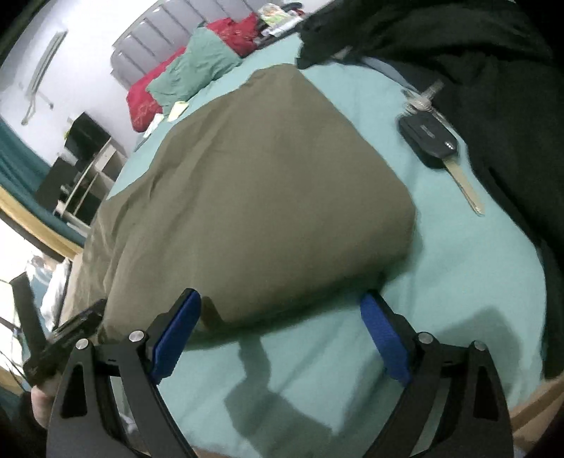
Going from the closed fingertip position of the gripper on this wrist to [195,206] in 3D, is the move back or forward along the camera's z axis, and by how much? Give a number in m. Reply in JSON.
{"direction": "forward", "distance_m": 0.025}

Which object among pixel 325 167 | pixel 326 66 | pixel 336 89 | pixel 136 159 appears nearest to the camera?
pixel 325 167

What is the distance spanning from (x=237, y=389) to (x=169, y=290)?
8.2 cm

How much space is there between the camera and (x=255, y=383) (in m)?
0.114

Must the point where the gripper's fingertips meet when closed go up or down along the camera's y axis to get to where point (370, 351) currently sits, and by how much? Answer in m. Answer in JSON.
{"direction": "down", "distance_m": 0.024}

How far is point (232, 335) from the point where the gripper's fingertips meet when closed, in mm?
51

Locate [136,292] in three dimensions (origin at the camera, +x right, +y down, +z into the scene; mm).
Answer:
(-112, 45, 138)

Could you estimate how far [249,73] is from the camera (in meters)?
0.544

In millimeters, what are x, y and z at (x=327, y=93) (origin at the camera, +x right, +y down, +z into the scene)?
(62, -186, 235)

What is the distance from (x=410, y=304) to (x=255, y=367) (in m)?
0.101

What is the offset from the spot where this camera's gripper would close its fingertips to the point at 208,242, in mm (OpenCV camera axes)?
(-46, -31, 2)

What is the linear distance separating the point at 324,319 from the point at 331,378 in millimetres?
35

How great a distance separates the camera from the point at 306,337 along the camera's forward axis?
0.378 feet

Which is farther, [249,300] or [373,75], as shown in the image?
[373,75]

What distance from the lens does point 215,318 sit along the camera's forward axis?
0.381 ft

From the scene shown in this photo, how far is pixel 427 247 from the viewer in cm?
10.3

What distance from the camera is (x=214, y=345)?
0.469 feet

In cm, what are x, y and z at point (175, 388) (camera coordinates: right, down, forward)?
(-9.3, 13.7, 13.9)

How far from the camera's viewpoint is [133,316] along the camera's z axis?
0.429ft

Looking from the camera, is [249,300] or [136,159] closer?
[249,300]

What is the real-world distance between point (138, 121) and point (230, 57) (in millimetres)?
811

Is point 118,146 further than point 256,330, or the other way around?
point 118,146

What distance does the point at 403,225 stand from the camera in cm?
9.1

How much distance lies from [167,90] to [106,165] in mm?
1081

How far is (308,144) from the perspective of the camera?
0.136 meters

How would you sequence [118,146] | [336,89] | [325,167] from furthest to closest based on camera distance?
[118,146] > [336,89] > [325,167]

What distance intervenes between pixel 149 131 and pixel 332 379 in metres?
1.470
